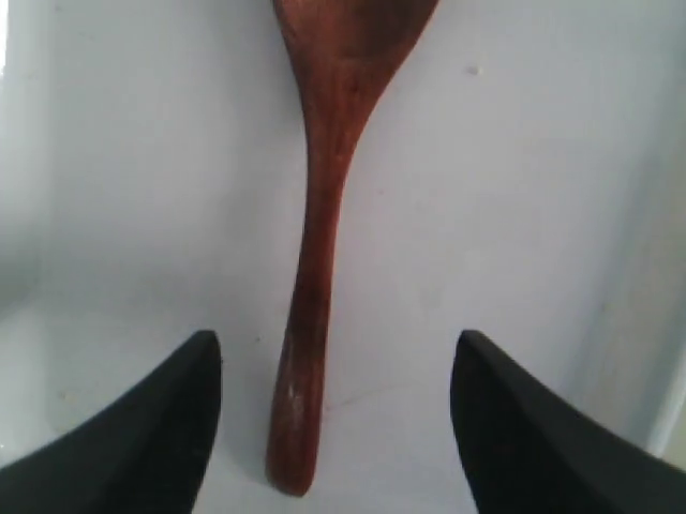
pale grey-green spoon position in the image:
can't see any pale grey-green spoon
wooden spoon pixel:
(322, 246)
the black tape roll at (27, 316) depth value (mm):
black tape roll not found
